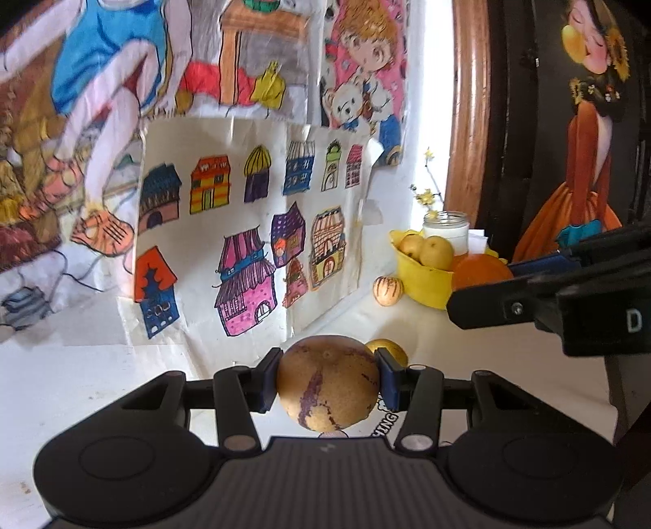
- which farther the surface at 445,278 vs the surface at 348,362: The surface at 445,278.
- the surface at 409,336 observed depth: 18 in.
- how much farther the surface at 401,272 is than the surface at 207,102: 13 in.
